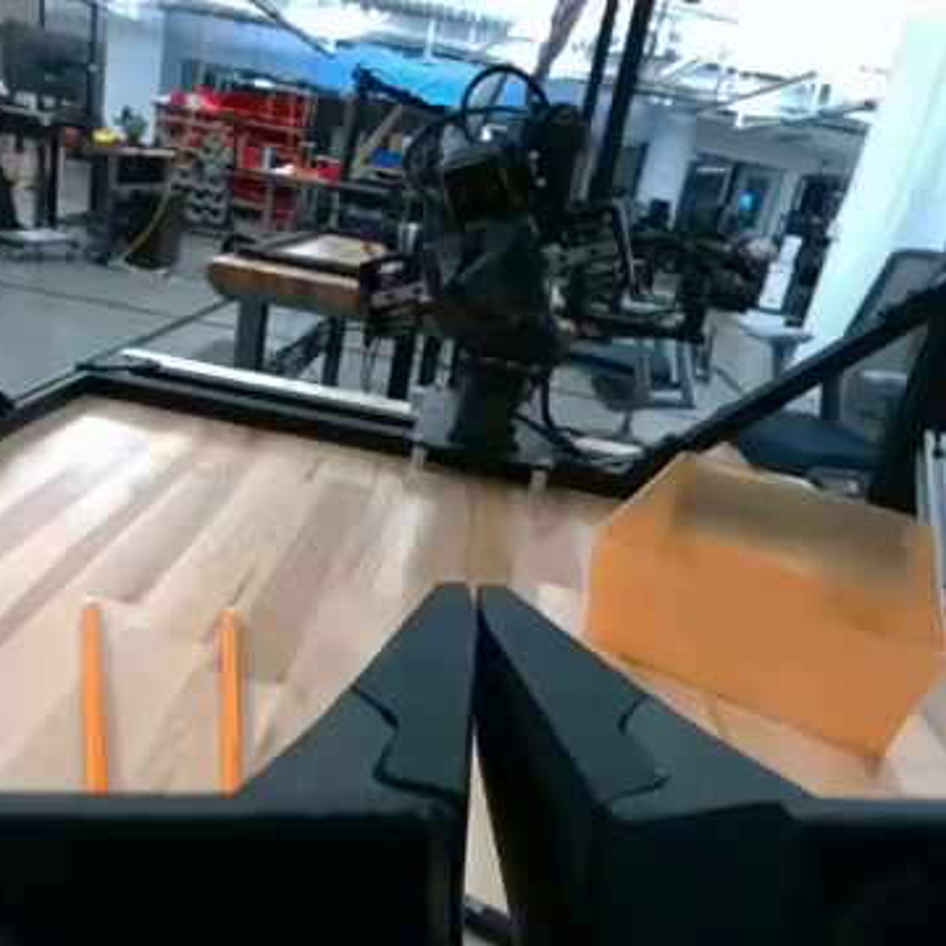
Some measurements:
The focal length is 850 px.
Q1. Work out where to send the fingers, relative to themselves, to reach the pencil @ (95, 744). Answer in m.
A1. Left 0.137 meters / down 0.161 meters / forward 0.187 meters.

Q2. Work out where to send the fingers, relative to themselves, to reach the orange bin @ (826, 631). Answer in m.
A2. Right 0.204 meters / down 0.167 meters / forward 0.289 meters.

